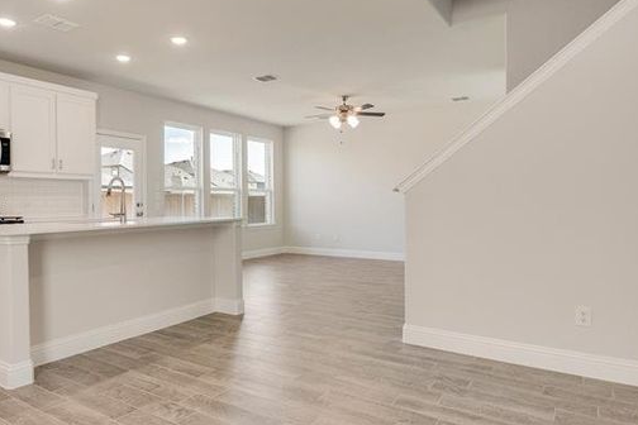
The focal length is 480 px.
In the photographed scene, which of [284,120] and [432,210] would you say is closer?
[432,210]

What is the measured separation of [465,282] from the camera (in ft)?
11.6

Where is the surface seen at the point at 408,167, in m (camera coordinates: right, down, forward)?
(1.52, -0.81, 8.77)

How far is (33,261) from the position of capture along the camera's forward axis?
2.93 meters

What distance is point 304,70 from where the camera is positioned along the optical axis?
5726 mm

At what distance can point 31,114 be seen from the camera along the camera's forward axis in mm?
4832

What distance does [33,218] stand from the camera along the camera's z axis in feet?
17.0

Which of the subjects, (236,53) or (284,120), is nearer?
(236,53)

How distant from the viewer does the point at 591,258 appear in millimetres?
3164

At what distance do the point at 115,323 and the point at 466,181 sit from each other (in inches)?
109

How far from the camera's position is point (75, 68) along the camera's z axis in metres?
5.37

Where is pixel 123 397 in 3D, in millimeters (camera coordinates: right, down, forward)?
(-1089, 1021, 2576)

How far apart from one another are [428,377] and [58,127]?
15.1 ft

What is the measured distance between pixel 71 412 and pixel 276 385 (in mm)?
1122

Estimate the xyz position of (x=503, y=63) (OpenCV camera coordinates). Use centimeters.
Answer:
(208, -173, 579)

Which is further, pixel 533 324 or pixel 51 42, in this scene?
pixel 51 42

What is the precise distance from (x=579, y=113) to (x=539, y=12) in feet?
4.51

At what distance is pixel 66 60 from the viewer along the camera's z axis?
5.01 meters

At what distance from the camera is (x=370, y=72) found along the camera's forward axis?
234 inches

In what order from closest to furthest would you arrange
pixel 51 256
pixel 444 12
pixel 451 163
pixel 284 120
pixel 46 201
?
pixel 51 256, pixel 451 163, pixel 444 12, pixel 46 201, pixel 284 120

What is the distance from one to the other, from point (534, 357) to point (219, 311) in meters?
2.60

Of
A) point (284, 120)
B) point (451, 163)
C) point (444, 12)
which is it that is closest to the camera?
point (451, 163)

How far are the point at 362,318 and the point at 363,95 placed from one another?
384cm
